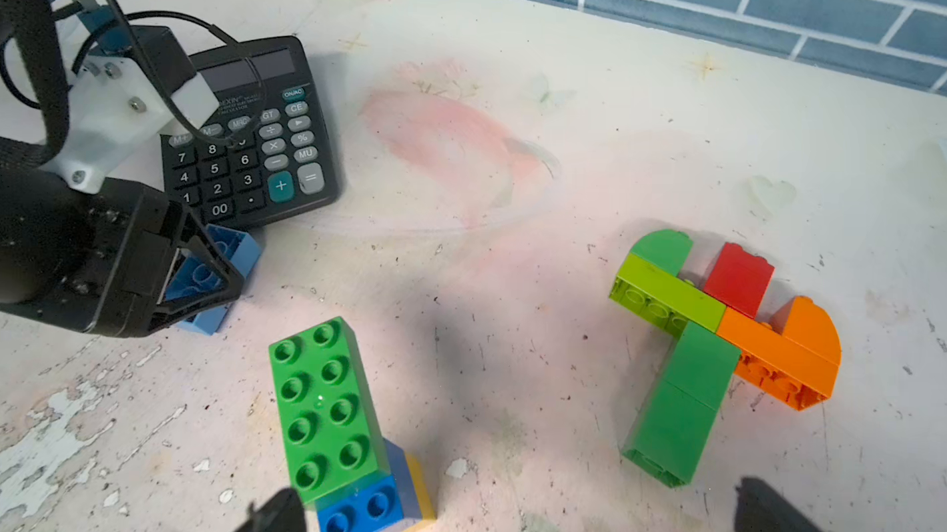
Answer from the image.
Carrying the long green brick near x=336, y=451 to the blue lego brick near x=193, y=282 means a horizontal move to the left in the frame.
Relative to the black calculator near x=255, y=182, the long green brick near x=336, y=451 is, in the camera's directions, 12.6 cm right, 11.7 cm down and 17.0 cm back.
The way the blue lego brick near x=193, y=282 must go, vertically in the frame, to land at the black calculator is up.
